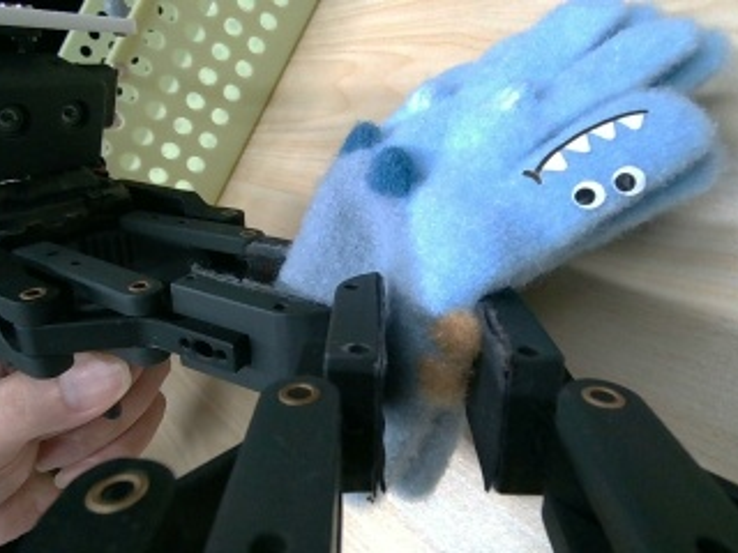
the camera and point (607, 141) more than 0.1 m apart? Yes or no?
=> no
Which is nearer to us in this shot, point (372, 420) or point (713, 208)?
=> point (372, 420)
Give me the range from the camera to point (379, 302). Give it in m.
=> 0.086 m
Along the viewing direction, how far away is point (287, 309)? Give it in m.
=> 0.113 m
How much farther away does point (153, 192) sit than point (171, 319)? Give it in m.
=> 0.059 m
